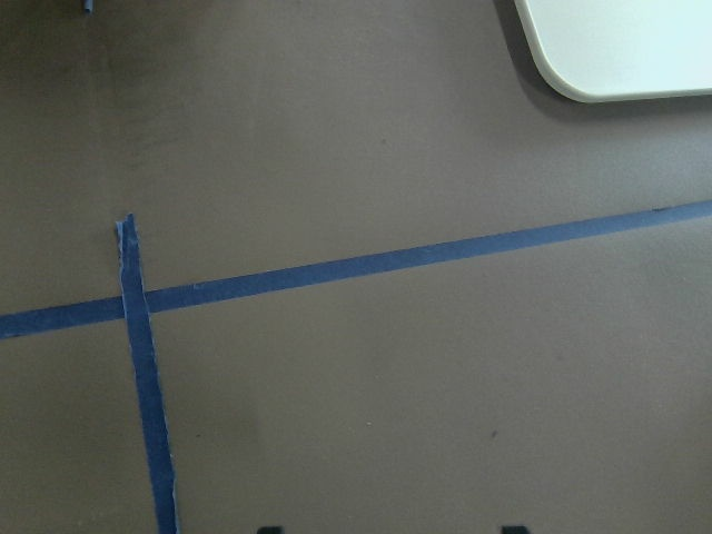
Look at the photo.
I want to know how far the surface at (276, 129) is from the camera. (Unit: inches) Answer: 10.4 inches
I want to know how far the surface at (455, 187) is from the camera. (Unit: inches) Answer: 11.1 inches
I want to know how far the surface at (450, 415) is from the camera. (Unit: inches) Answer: 9.9 inches
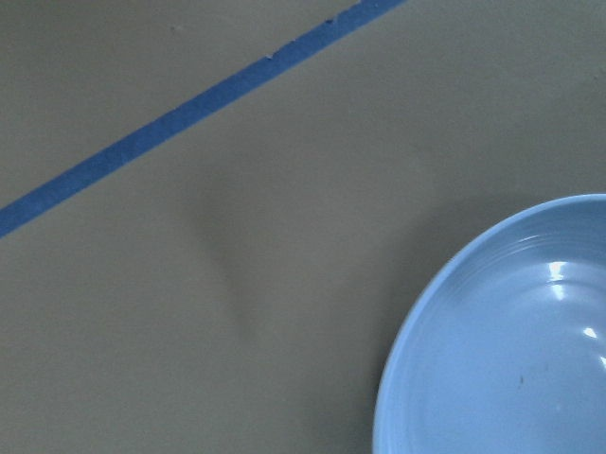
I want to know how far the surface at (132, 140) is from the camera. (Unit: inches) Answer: 7.3 inches
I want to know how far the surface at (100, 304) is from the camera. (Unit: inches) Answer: 7.3 inches
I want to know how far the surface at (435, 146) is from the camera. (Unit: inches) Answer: 8.0 inches
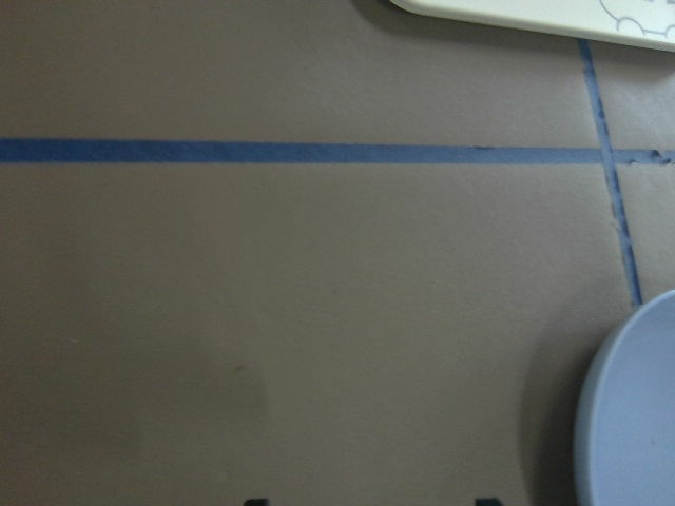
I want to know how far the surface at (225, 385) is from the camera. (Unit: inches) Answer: 8.0 inches
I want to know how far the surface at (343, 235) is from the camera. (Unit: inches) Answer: 9.2 inches
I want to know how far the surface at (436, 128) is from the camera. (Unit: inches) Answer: 10.4 inches
